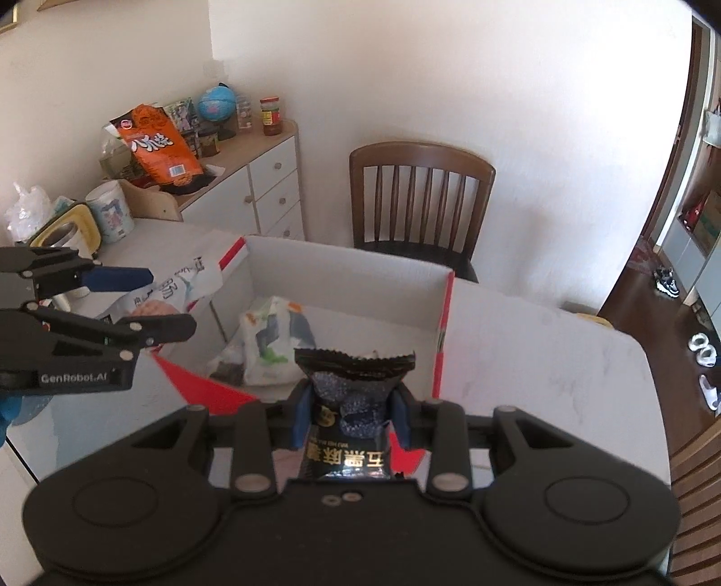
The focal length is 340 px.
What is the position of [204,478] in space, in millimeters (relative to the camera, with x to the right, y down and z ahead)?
(-28, 32, 53)

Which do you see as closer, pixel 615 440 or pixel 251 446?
pixel 251 446

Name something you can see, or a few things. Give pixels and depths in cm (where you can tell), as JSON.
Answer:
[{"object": "white-and-green bag", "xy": [271, 342], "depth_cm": 36.9}, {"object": "black snack packet", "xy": [352, 405], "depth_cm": 12.9}, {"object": "white drawer cabinet", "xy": [266, 188], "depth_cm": 99.6}, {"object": "red box", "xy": [440, 322]}, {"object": "orange snack bag", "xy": [158, 144], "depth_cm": 57.9}, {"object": "marble table", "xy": [541, 352], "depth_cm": 41.9}]

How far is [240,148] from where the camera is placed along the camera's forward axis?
939mm

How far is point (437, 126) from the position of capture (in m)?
0.902

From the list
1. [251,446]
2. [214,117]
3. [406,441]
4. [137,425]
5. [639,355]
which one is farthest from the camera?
[214,117]

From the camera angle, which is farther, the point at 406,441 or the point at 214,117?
the point at 214,117

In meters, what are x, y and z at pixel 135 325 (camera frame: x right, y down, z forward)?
(-0.117, 0.009, 0.152)

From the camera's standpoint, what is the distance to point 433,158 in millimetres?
925

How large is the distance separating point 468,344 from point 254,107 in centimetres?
110.8

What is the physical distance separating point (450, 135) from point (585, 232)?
1.876 ft

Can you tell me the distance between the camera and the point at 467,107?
825mm

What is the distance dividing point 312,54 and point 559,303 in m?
1.283

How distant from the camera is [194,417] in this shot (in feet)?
0.262

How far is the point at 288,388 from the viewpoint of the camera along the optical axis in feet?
1.224

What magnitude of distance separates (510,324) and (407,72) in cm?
80.6

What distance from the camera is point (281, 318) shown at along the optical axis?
0.385 meters

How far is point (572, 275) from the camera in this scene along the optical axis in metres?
1.068
